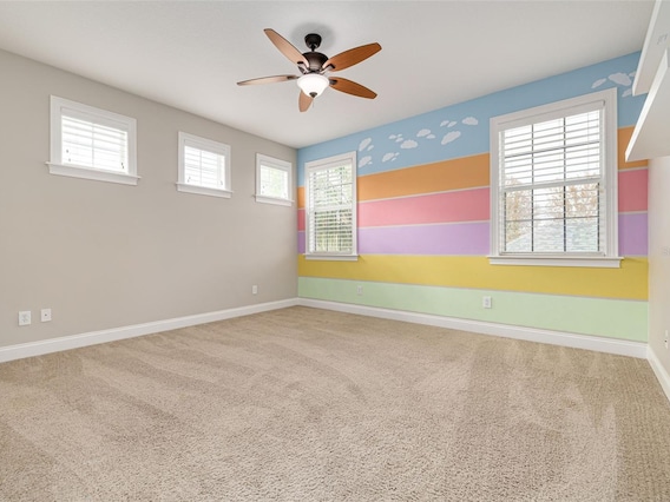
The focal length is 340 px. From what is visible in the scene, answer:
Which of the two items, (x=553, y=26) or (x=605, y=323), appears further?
(x=605, y=323)

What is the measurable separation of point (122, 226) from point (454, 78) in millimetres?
3885

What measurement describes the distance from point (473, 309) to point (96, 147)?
453 centimetres

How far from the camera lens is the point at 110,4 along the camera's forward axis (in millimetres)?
2438

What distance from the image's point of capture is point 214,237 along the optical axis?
4675 millimetres

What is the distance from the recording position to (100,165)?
140 inches

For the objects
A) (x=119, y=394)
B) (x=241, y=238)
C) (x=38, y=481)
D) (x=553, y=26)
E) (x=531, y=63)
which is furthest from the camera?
(x=241, y=238)

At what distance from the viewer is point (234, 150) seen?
194 inches

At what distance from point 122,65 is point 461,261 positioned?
4.13 m

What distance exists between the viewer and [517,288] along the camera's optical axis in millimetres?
3793

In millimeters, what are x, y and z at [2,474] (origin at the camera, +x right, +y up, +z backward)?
(-1487, -1000, -1501)

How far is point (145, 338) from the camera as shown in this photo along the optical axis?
12.2 feet

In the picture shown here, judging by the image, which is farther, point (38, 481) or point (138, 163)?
point (138, 163)

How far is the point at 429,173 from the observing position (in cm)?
440

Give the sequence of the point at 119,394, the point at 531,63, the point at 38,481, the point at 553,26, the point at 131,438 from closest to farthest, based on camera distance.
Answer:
the point at 38,481, the point at 131,438, the point at 119,394, the point at 553,26, the point at 531,63

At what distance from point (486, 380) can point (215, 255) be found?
11.8ft

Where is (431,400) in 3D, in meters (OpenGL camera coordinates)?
(0.63, -0.99, -2.29)

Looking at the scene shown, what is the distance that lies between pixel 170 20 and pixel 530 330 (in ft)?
14.4

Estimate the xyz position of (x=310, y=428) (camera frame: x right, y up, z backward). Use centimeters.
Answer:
(-14, -99, -192)

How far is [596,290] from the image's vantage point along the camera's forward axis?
3.36m

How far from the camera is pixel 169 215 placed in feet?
13.7

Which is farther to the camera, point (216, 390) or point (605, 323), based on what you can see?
point (605, 323)

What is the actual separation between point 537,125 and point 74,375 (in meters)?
4.86
